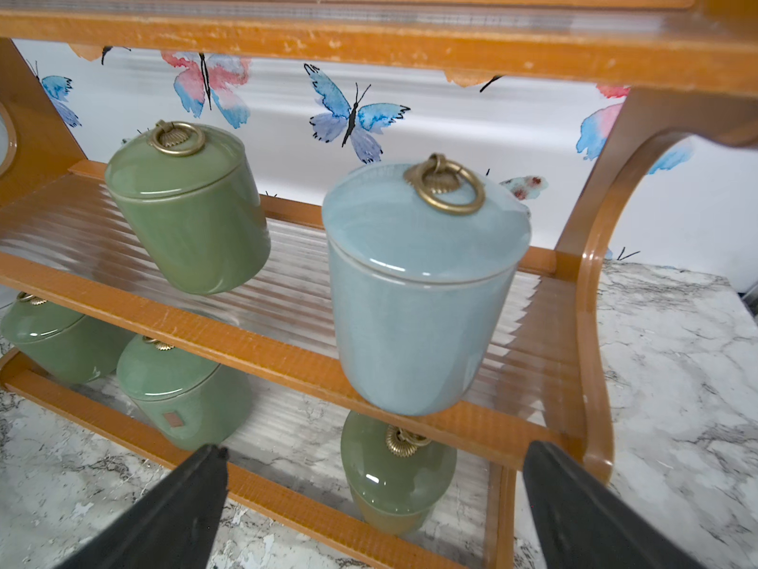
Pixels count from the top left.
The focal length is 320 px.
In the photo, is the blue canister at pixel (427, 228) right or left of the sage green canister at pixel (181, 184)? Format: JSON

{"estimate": "right"}

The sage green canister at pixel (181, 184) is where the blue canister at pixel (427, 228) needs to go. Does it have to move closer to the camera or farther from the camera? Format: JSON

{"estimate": "farther"}

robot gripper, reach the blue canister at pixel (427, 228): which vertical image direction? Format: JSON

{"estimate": "up"}

